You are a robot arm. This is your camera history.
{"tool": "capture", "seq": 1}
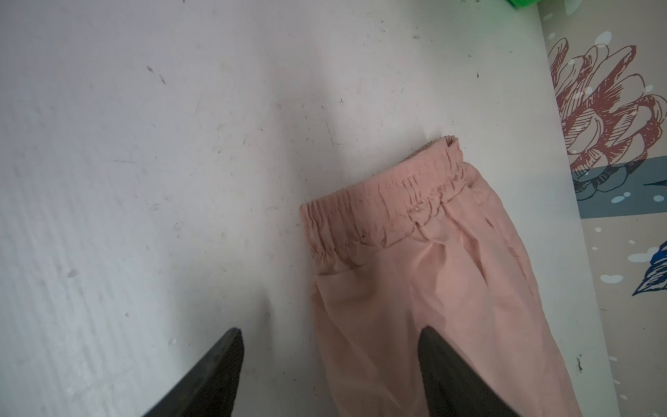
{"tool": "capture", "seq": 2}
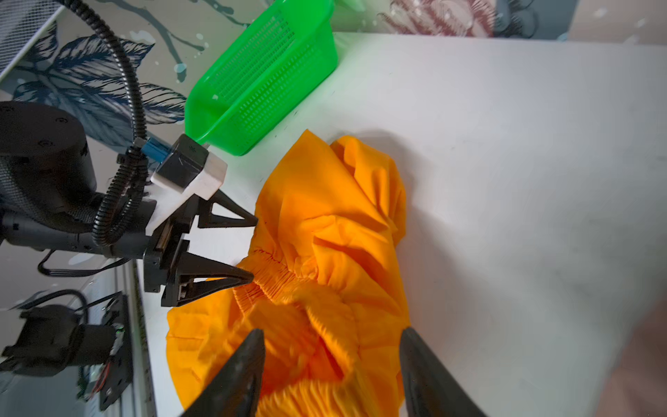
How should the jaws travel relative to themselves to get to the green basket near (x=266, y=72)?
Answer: 111mm left / 97mm up / 408mm forward
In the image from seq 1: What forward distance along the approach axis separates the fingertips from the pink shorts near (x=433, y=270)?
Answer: approximately 46mm
